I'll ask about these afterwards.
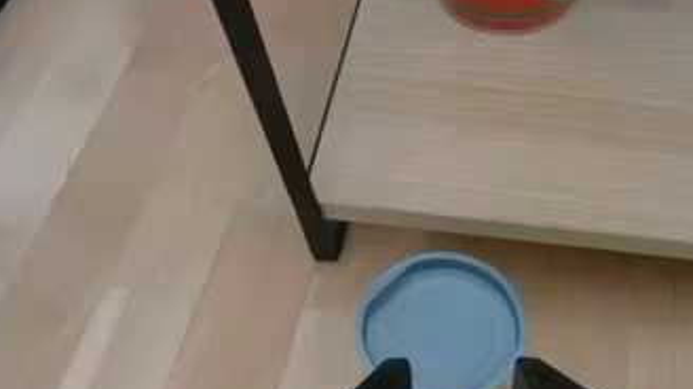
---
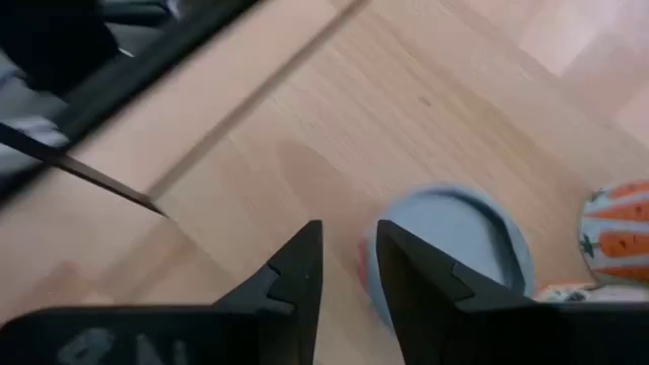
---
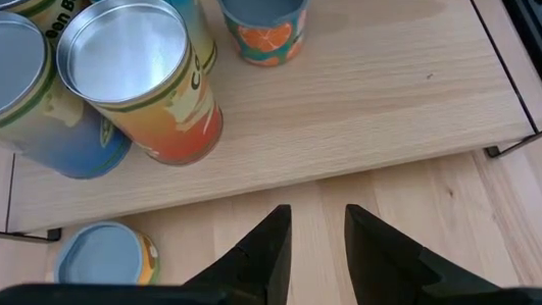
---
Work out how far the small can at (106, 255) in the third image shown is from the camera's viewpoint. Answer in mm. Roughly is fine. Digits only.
254
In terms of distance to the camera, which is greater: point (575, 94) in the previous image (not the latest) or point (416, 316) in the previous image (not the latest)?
point (575, 94) in the previous image (not the latest)
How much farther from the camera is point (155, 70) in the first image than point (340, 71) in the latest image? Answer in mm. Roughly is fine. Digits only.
124
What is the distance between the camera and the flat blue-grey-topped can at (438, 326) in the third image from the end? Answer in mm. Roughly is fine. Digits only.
262
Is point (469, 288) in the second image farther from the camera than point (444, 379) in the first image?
no
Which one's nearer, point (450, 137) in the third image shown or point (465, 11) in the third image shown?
point (450, 137) in the third image shown
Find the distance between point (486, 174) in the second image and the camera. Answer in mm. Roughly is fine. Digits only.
167
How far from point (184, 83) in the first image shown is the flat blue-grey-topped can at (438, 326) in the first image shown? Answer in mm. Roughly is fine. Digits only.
211
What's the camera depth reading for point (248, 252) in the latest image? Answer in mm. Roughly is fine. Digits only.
71
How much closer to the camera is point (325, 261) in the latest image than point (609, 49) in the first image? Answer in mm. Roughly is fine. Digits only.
45
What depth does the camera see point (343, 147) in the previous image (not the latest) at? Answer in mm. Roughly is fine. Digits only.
164
